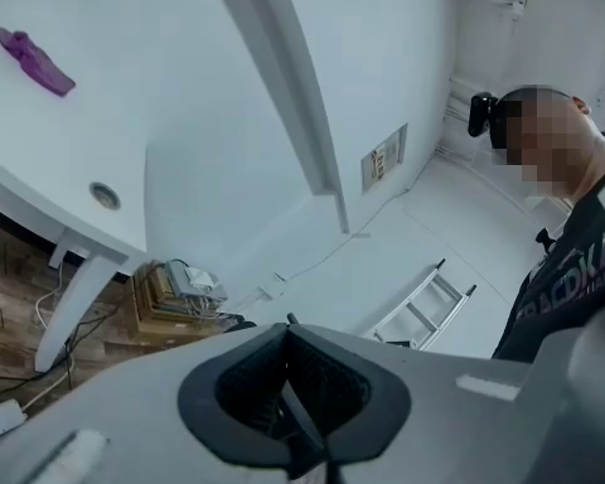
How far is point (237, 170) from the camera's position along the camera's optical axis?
0.863 meters

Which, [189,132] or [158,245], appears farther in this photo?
[158,245]

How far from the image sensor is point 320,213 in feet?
4.873

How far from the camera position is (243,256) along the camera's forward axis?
1308mm

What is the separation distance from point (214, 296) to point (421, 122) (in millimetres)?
2062

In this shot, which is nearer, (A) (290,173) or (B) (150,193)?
(B) (150,193)

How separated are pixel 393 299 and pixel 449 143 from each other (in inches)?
69.55

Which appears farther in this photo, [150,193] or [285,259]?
[285,259]

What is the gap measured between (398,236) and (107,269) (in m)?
1.987

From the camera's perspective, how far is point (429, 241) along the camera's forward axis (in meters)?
1.677

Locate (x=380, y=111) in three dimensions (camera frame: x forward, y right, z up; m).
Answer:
(0.969, 0.479, 0.770)

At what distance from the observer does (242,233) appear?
116.8cm

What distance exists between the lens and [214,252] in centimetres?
113.1

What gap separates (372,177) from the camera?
4.726 ft

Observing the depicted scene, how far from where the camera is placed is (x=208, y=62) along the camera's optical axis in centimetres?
46.9

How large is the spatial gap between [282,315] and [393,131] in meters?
1.780

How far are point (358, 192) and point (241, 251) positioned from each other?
3.164 feet

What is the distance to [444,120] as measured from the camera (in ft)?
5.033

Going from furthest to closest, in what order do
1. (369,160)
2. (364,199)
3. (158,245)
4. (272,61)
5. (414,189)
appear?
(414,189) > (364,199) > (369,160) > (158,245) > (272,61)

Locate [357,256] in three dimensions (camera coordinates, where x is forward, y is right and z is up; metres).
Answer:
(1.775, 0.515, -0.138)

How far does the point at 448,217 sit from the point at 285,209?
165.8cm

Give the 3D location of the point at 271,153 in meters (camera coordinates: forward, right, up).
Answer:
(0.911, -0.154, 0.458)

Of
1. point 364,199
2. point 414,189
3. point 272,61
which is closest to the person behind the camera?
point 272,61
